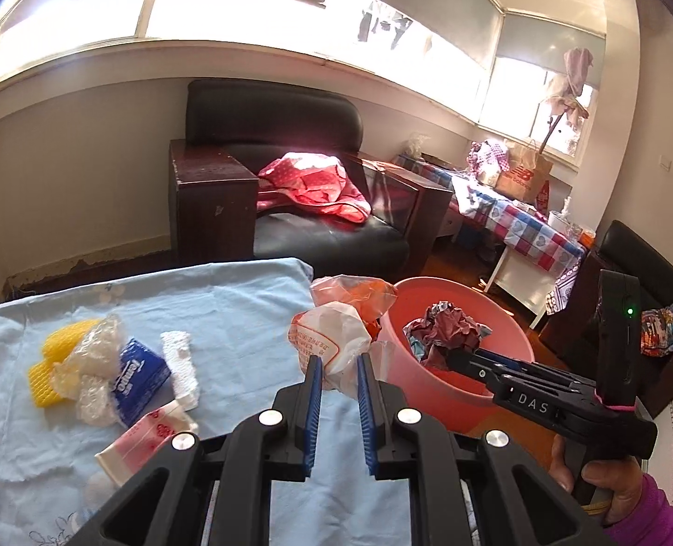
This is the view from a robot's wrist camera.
Query: What's the z-distance of the point at x=452, y=63 from the camera? Round it.
Result: 1.6 m or so.
Query: depth from camera for the point at x=376, y=52
Round it.
Result: About 1.3 m.
Query: Along the camera's viewing axis, how much farther is the point at x=551, y=156 than the point at x=299, y=422? Round it.
Result: About 1.4 m.
